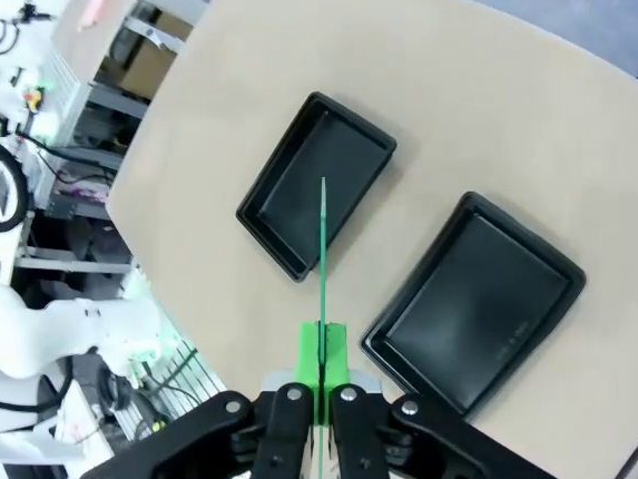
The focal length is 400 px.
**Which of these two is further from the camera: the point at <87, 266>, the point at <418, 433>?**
the point at <87, 266>

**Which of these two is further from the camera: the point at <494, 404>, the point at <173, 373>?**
the point at <173, 373>

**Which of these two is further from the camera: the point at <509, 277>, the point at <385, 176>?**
the point at <385, 176>

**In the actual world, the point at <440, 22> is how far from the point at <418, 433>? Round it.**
~0.46 m

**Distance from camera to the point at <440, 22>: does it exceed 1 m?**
no

